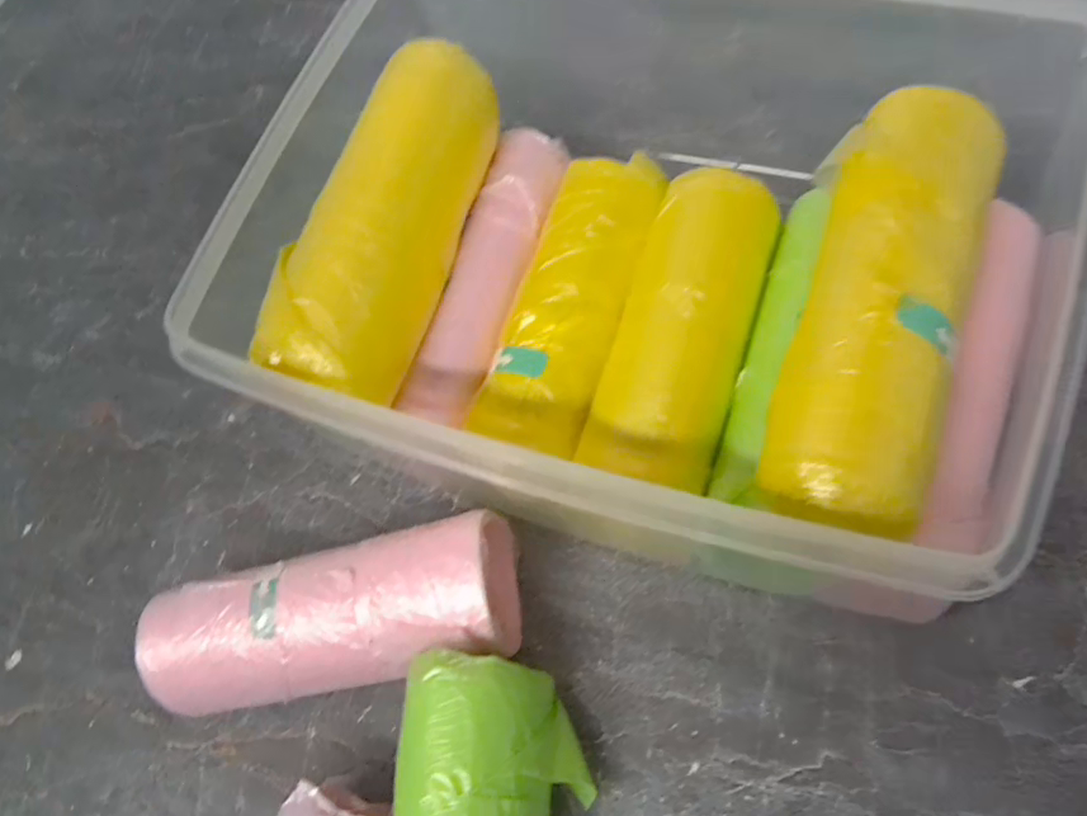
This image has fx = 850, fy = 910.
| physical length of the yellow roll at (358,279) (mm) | 141 |
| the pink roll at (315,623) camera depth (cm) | 30.0 |
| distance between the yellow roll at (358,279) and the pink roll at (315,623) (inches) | 4.5 |
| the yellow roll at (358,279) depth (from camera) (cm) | 30.0 |
